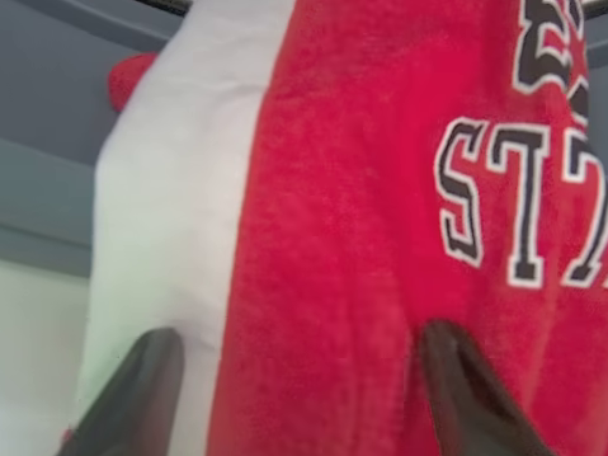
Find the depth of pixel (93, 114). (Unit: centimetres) 10.9 cm
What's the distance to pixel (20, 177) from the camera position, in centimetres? 9.6 cm
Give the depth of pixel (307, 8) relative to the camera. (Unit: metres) 0.114 m
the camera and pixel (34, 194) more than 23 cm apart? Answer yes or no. no
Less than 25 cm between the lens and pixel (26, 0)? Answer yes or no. yes
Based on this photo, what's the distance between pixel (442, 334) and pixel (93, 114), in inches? 2.7 in
